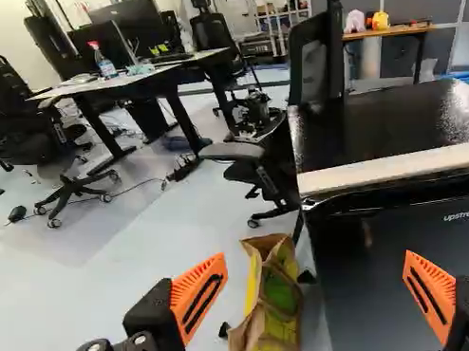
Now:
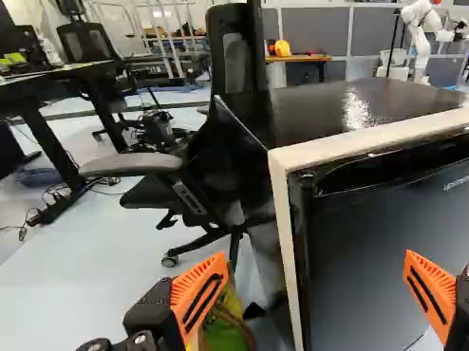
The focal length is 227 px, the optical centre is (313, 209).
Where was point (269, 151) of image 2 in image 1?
[298, 174]
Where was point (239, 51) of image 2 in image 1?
[317, 56]
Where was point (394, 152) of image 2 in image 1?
[387, 188]
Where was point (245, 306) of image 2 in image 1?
[300, 272]
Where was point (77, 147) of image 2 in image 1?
[201, 121]
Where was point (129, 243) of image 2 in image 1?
[228, 203]
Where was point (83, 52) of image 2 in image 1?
[208, 39]
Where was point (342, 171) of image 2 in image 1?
[338, 199]
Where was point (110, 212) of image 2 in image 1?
[218, 177]
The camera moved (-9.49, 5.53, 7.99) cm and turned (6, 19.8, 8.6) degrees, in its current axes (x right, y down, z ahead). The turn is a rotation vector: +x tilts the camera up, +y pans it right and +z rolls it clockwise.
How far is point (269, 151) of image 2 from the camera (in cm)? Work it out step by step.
In image 1: (298, 174)
Lens distortion: small
With the camera's turn undone = (298, 174) rotated by (-6, -19.8, -8.6) degrees = (211, 205)
Shift in x = 211 - 269 = -58 px
Pixels from centre = 211 - 313 = -102 px
Depth = (focal length * move right - pixels from centre * move ahead) / shift = (227 * (-9.49) - (-102) * 7.99) / (-58) = (-2154.23 - (-814.98)) / (-58) = -1339.25 / (-58) = 23.1 cm
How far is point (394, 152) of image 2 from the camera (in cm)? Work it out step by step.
In image 1: (387, 188)
Lens distortion: small
With the camera's turn undone = (387, 188) rotated by (-6, -19.8, -8.6) degrees = (304, 208)
Shift in x = 304 - 394 = -90 px
Pixels from centre = 304 - 313 = -9 px
Depth = (focal length * move right - pixels from centre * move ahead) / shift = (227 * (-9.49) - (-9) * 7.99) / (-90) = (-2154.23 - (-71.91)) / (-90) = -2082.32 / (-90) = 23.1 cm
